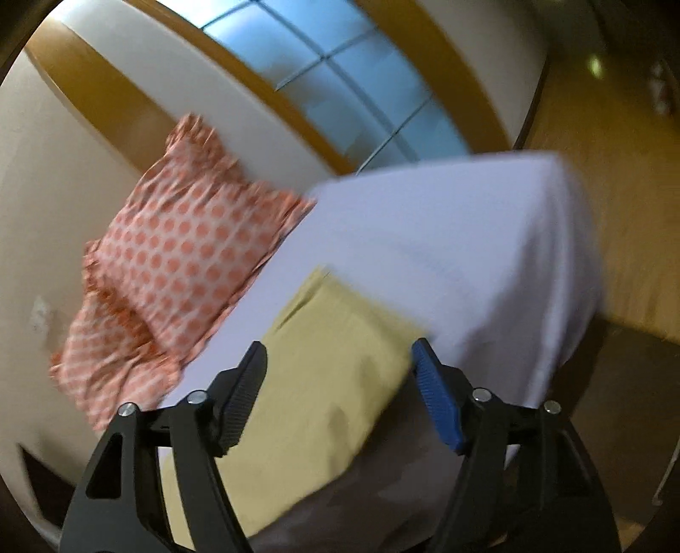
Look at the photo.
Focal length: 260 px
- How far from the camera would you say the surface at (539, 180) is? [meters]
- The depth is 0.142 meters.
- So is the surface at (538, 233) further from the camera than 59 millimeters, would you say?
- Yes
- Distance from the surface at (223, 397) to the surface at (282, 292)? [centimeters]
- About 26.1 centimeters apart.
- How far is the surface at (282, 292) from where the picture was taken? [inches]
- I'd estimate 13.1 inches.
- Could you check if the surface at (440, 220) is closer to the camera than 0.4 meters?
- Yes
